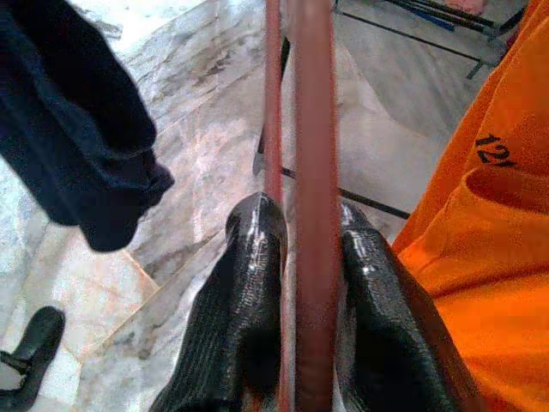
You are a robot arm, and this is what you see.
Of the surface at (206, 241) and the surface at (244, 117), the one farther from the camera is the surface at (244, 117).
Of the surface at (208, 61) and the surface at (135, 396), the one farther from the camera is the surface at (208, 61).
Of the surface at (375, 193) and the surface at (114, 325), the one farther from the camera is the surface at (375, 193).
